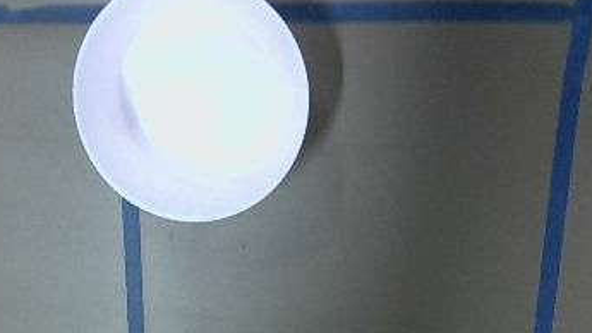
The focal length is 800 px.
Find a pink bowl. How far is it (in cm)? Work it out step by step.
Location: (191, 93)
Edge pixels: (72, 96), (309, 96)
Apparent span = 309 - 72 = 237 px
True span: about 12.2 cm
Depth = focal length * true span / apparent span = 800 * 12.2 / 237 = 41.2 cm
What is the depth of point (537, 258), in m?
0.46
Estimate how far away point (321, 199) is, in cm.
46.1
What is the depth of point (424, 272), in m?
0.47
